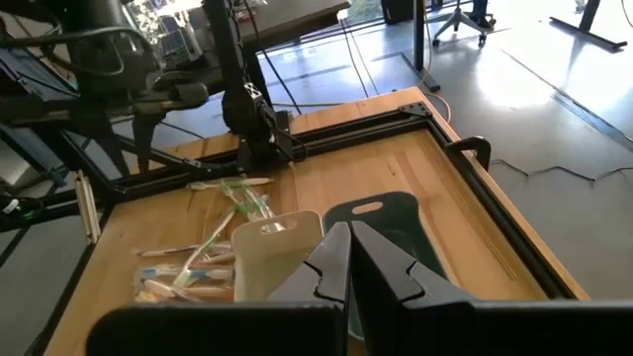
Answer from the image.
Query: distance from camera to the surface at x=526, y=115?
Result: 1.96 meters
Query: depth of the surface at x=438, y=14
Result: 3.15 meters
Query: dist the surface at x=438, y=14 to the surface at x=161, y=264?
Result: 3.46 meters
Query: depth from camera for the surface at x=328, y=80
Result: 2.75 meters
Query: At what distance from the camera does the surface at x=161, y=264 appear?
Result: 0.56 meters
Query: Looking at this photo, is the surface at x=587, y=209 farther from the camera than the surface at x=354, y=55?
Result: No
